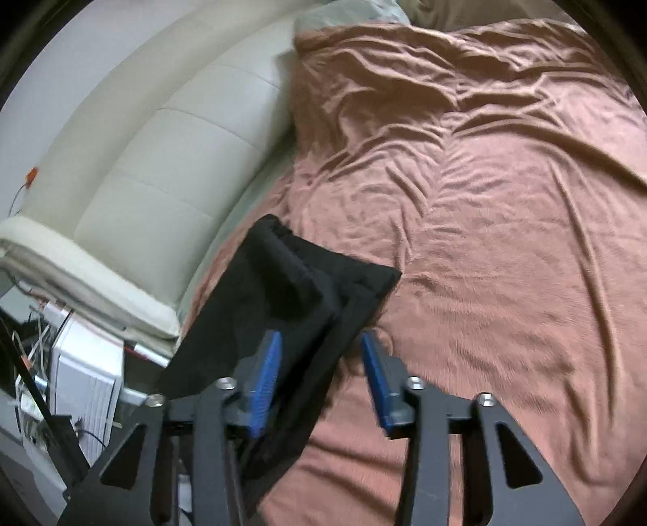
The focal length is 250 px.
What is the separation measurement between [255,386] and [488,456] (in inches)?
2.97

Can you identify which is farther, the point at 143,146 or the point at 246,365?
the point at 143,146

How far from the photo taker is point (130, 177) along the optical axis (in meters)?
0.448

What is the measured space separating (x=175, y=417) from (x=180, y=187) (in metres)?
0.607

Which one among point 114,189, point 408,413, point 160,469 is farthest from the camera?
point 114,189

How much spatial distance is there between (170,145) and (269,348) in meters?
0.611

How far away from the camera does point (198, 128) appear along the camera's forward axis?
1.659 feet

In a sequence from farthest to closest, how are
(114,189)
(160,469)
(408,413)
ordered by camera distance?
(114,189) → (408,413) → (160,469)

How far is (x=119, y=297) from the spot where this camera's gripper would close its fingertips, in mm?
612

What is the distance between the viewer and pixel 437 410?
63mm

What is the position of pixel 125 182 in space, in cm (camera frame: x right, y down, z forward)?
(-44.3, -22.5, 44.3)

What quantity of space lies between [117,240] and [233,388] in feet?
1.961

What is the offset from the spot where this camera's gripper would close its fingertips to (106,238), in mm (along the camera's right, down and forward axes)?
(-488, -132, 314)

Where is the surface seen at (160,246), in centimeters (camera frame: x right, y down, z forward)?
(-38.7, -8.2, 54.9)

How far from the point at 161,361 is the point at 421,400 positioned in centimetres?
73.1

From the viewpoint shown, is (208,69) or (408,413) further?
(208,69)

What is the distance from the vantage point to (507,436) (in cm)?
5.1

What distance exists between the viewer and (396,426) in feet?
0.214

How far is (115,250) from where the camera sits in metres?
0.465

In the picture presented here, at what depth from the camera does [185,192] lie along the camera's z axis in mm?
545

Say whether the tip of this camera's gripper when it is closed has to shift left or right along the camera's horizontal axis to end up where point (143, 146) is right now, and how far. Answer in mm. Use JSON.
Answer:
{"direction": "left", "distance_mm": 412}

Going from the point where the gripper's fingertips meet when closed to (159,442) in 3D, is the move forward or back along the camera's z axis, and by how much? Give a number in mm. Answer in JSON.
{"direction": "back", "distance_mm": 78}

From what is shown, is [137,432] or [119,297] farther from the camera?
[119,297]

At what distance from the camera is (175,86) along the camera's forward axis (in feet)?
1.484

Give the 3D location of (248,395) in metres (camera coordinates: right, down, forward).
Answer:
(-0.022, 0.037, 0.076)

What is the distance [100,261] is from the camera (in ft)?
1.457

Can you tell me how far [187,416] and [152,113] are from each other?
0.693 m
